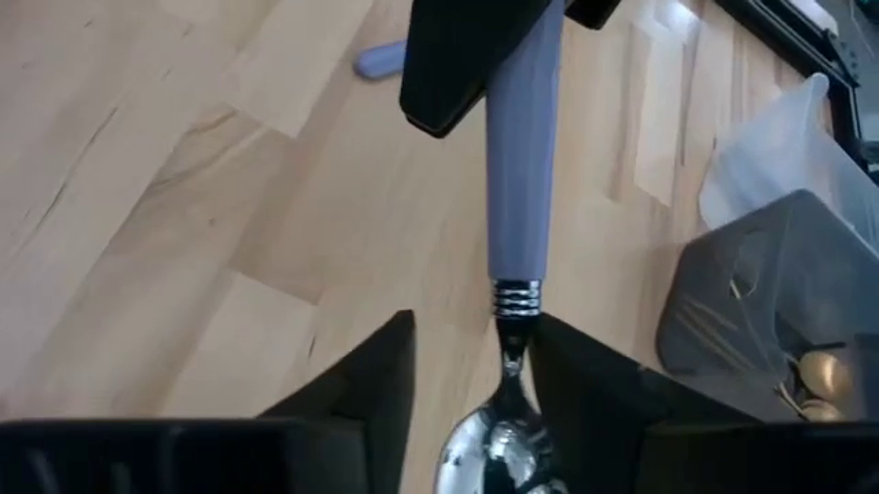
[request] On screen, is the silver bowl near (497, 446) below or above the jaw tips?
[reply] In the picture, the silver bowl near (497, 446) is below the jaw tips.
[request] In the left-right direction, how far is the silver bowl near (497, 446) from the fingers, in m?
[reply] 0.005 m right, roughly.
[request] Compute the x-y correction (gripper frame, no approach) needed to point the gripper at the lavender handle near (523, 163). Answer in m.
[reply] It's 0.010 m right and 0.037 m up.
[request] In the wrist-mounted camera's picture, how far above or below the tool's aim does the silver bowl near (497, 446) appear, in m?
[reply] Shift 0.032 m down to line up.
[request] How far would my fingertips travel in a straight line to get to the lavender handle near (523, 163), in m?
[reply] 0.040 m in a straight line.
